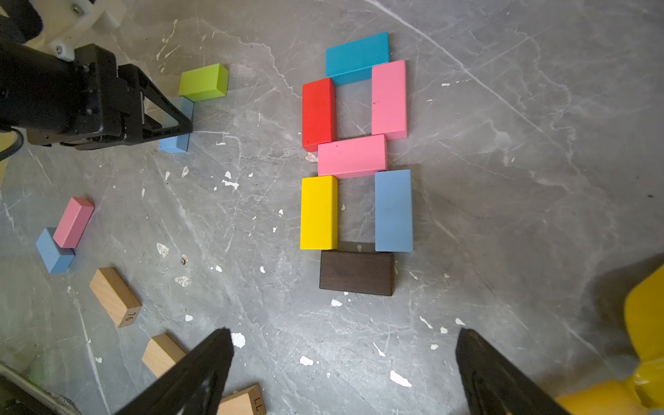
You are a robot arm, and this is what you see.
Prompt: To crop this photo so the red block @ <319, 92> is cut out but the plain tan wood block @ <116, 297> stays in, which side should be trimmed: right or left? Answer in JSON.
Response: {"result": "right"}

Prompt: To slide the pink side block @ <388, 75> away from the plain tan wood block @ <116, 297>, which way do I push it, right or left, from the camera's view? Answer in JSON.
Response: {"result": "right"}

